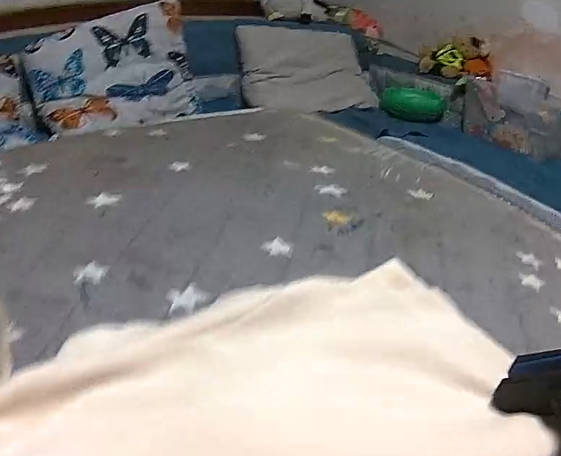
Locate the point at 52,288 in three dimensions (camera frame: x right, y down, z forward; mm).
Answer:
(-136, 32, 300)

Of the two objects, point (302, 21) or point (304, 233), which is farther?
point (302, 21)

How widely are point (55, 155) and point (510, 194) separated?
1314 mm

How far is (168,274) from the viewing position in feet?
1.06

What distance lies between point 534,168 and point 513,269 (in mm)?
1587

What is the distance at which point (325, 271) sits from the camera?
0.34 m

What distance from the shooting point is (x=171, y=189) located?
0.45 m

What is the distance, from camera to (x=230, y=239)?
0.37 m

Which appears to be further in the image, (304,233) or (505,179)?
(505,179)

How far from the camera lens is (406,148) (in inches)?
68.41

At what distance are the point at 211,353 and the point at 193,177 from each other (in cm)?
27.5

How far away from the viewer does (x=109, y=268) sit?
0.32m

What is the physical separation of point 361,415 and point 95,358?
0.371 ft

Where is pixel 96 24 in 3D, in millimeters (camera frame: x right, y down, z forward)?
(-627, -744, 1722)

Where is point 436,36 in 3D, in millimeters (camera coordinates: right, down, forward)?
(726, -944, 2382)

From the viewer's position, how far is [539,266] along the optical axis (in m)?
0.39

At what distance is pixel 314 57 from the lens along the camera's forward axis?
2.24m

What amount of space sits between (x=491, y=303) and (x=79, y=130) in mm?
1572

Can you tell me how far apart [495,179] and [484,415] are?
151.1 centimetres

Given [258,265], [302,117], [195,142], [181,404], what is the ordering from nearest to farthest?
[181,404] < [258,265] < [195,142] < [302,117]

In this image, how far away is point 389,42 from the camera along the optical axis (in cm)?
259.7

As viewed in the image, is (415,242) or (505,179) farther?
(505,179)

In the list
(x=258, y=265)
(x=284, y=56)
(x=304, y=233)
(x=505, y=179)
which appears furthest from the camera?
(x=284, y=56)
